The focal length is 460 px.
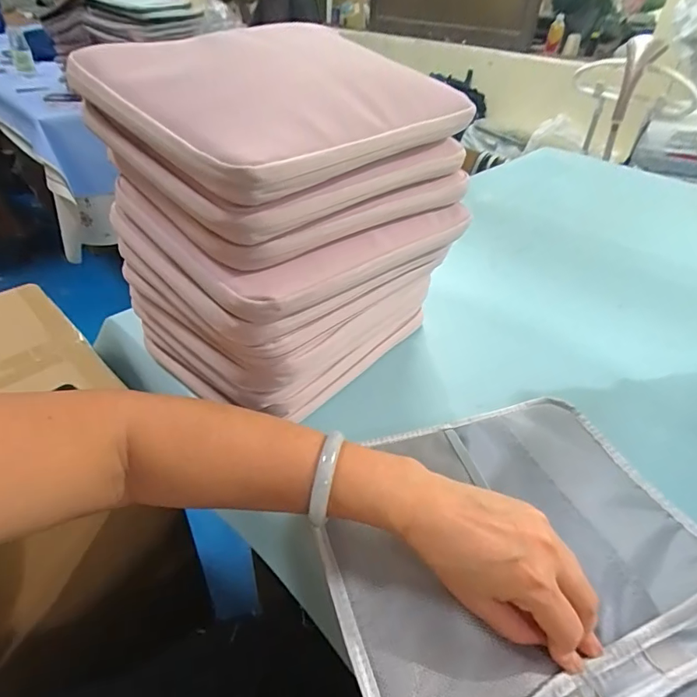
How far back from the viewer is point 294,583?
0.434 m

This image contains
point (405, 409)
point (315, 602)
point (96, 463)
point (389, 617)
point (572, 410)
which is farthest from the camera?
point (405, 409)

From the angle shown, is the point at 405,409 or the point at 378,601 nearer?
the point at 378,601

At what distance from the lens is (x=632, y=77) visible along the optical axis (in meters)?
1.511

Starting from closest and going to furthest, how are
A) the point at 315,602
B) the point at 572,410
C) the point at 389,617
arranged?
the point at 389,617, the point at 315,602, the point at 572,410

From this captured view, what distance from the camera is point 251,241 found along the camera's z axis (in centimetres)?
30.0

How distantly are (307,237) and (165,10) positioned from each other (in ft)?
4.274

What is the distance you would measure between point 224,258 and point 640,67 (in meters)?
1.778

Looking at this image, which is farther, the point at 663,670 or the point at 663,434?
the point at 663,434

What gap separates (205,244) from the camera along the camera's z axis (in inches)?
12.62

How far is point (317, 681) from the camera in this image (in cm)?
47.9

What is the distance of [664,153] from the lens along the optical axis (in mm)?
1562

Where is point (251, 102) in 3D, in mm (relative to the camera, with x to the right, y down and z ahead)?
(-64, -161, 300)

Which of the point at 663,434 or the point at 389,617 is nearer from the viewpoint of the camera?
the point at 389,617

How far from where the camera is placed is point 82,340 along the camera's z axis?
576 millimetres

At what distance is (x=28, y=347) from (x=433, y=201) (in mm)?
512

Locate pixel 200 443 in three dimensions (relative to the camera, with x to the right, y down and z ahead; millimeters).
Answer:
(-98, 63, 304)

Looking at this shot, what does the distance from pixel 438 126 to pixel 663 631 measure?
0.403 meters

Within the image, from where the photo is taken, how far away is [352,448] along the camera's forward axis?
32.2 cm

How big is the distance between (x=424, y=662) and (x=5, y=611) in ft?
1.294

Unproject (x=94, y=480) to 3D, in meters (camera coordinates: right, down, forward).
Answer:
(-0.153, 0.080, 0.277)

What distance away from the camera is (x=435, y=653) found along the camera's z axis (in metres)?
0.299

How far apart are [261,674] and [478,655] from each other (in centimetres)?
27.7
